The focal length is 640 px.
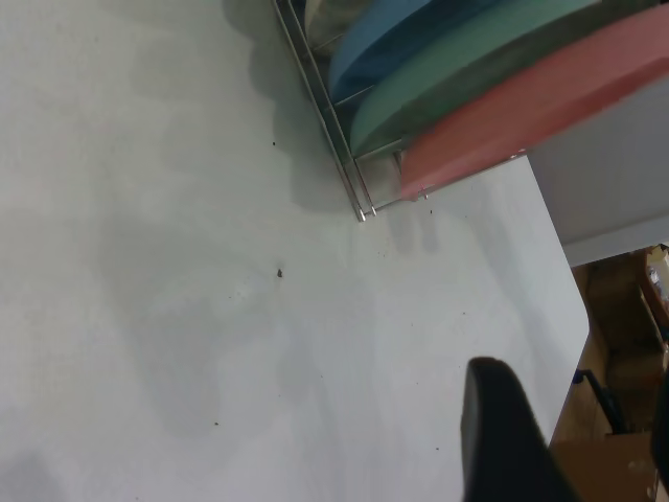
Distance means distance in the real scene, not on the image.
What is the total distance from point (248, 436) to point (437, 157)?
0.165 m

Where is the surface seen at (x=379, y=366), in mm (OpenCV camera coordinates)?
(23, 64, 378)

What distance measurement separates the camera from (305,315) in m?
0.337

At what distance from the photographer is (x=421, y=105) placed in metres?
0.326

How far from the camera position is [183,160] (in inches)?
11.74

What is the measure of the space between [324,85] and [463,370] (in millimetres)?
221

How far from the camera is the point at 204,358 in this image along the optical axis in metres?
0.275

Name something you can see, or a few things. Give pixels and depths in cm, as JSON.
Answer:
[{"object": "teal plate", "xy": [470, 74], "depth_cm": 29.6}, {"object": "blue plate", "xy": [396, 43], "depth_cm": 31.7}]

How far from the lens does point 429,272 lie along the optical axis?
0.460 m

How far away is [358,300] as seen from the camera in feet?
1.242

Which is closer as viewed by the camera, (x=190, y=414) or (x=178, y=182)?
(x=190, y=414)

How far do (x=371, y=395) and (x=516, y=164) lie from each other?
41.4cm

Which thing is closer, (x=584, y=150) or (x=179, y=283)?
(x=179, y=283)

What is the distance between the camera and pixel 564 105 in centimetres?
27.4

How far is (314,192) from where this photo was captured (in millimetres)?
374

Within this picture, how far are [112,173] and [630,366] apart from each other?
379.9 centimetres

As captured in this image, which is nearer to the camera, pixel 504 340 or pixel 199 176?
pixel 199 176

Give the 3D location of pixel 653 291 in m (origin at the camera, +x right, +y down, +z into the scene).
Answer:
(1.736, 0.182, 3.595)
